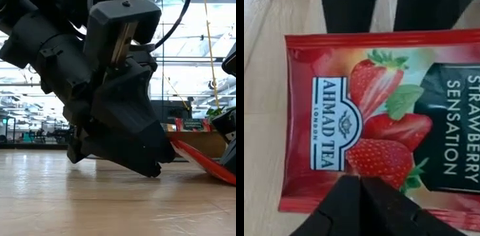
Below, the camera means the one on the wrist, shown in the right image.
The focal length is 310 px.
<question>What's the distance to pixel (381, 72) from the camera position?
1) 21.0 centimetres
2) 14.9 centimetres
3) 7.5 centimetres
4) 10.6 centimetres</question>
<answer>4</answer>
<question>The red tea sachet seen at (400, 128) from pixel (473, 154), distance?
1) 6.7 centimetres
2) 4.0 centimetres
3) 2.4 centimetres</question>
<answer>3</answer>
<question>How much larger is the depth of pixel (311, 6) than that of the red tea sachet seen at (400, 128)?
1) 24.9 centimetres
2) 6.7 centimetres
3) 12.9 centimetres
4) 3.4 centimetres</question>
<answer>2</answer>
<question>Would you say pixel (326, 57) lies more than 20 centimetres from where the camera is?
1) Yes
2) No</question>
<answer>2</answer>
<question>Looking at this photo, what's the depth of pixel (369, 92)?
1) 10.6 centimetres
2) 17.2 centimetres</question>
<answer>1</answer>
<question>Let me know the depth of pixel (330, 123).
1) 4.9 centimetres
2) 23.4 centimetres
3) 10.7 centimetres</question>
<answer>3</answer>
